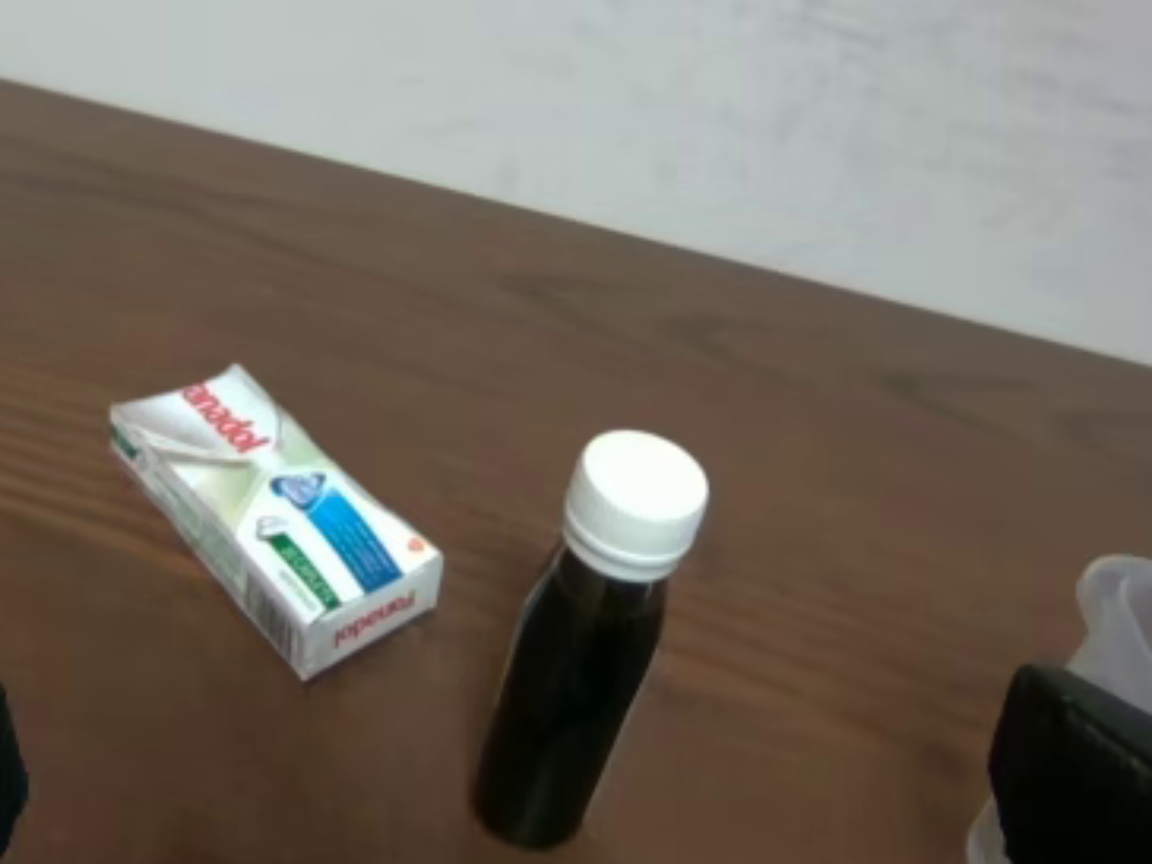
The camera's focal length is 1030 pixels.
How wide does the hand have to open to take the white cap seen at (640, 482)? No need to be exact. Spell it out.
Answer:
One inch
Planning a pinch grasp: is the smooth white Panadol packet seen at (324, 564) narrower than the 0.8 inches finger gap? Return a boolean.
Answer:
False
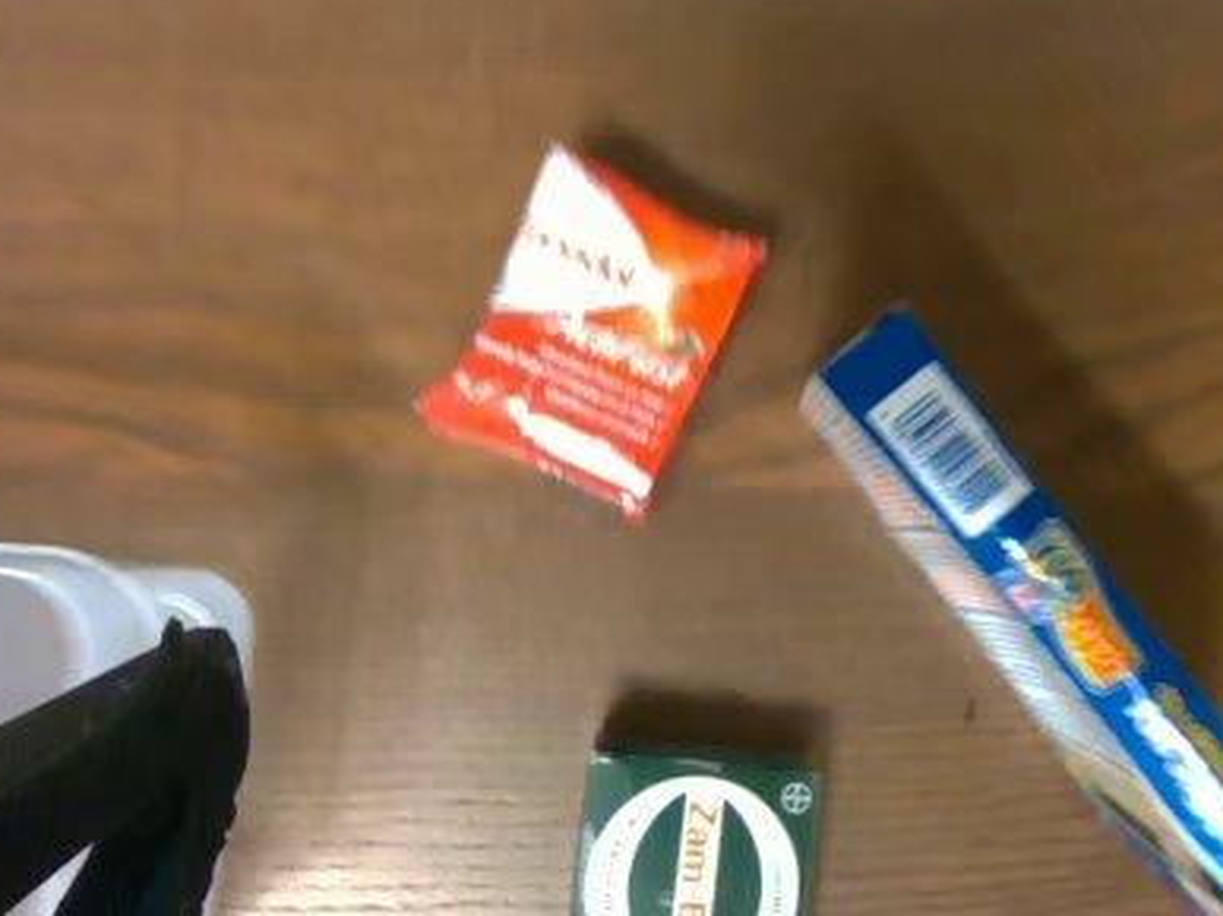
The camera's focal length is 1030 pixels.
Planning a pinch grasp: is the red packet seen at (576, 380) narrower than the 5.8 inches finger gap? Return a boolean.
Answer:
True
